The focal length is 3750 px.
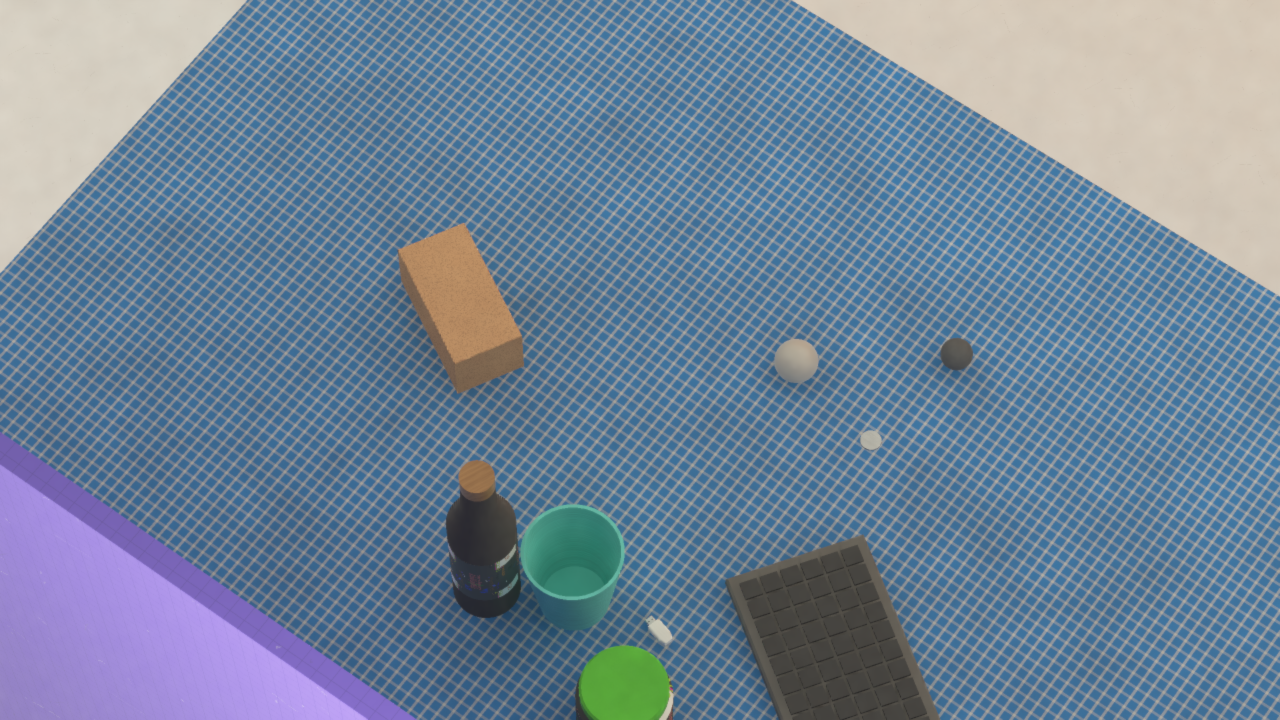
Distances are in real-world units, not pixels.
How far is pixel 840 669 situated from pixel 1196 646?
31.4 centimetres

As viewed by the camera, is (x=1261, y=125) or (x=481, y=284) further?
(x=1261, y=125)

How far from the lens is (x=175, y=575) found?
104.69 inches

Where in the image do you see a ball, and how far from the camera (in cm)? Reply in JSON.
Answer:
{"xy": [956, 354], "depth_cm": 337.4}

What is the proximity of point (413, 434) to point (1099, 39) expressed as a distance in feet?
4.654

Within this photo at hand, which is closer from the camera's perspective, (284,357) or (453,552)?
(453,552)

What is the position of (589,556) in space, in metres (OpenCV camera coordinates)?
(-0.044, 0.172, 3.288)

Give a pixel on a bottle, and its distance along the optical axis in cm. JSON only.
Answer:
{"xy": [483, 545], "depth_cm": 315.9}

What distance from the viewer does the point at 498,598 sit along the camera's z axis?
3.257m

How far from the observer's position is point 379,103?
352.4 cm

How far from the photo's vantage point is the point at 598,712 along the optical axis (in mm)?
3143

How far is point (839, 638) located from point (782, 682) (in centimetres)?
6.5

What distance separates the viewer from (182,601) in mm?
2676

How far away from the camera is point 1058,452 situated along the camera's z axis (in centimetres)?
336.1

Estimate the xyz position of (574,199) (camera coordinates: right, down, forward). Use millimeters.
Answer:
(-61, -149, 3478)

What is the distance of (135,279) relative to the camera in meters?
3.441

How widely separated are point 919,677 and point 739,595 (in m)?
0.173

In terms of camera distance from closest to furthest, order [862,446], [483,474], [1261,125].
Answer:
[483,474] → [862,446] → [1261,125]

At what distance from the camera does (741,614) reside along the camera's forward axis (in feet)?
10.749
